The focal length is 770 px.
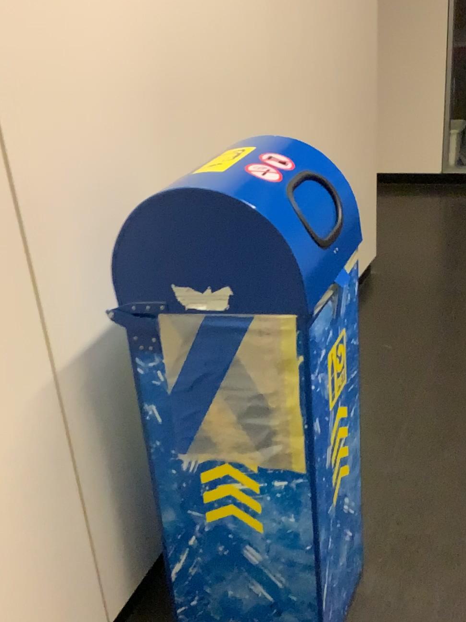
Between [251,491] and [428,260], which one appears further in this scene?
[428,260]

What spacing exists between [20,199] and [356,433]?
100 cm

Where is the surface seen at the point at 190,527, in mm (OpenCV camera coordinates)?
(-91, 462, 1621)

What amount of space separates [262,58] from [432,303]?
152 centimetres

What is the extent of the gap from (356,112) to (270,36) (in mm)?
1066

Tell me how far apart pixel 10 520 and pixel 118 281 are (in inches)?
19.1

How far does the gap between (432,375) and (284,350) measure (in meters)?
1.60

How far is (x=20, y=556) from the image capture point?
1.44 m

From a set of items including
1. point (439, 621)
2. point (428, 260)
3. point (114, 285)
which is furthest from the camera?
point (428, 260)

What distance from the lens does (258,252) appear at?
1.29m

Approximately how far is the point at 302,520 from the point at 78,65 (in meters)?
0.99

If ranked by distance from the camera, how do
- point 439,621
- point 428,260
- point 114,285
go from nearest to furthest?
point 114,285, point 439,621, point 428,260

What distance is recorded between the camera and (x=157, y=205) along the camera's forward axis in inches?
52.7

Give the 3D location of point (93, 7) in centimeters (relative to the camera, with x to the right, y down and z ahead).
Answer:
(-27, -58, 151)

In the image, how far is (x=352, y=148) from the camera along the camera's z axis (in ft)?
10.8

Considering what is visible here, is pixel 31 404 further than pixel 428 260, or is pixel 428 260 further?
pixel 428 260

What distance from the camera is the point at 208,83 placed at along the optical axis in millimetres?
2010

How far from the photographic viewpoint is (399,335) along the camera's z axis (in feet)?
10.3

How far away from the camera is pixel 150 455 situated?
1.60 m

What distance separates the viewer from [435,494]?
2202mm

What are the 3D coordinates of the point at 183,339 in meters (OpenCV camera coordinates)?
(-0.09, 0.05, 1.42)

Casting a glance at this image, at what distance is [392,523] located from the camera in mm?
2100
